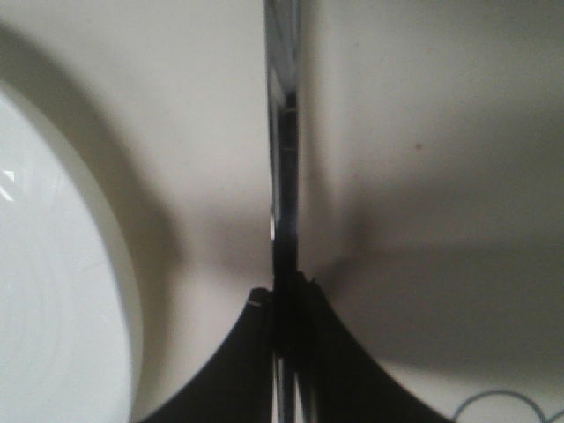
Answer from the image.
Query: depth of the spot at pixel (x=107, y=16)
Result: 12.5 cm.
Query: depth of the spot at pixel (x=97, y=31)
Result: 12.7 cm.
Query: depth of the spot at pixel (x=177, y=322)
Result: 14.3 cm.
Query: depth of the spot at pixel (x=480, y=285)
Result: 11.7 cm.
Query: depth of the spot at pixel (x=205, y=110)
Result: 12.5 cm.
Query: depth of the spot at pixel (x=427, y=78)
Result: 10.9 cm.
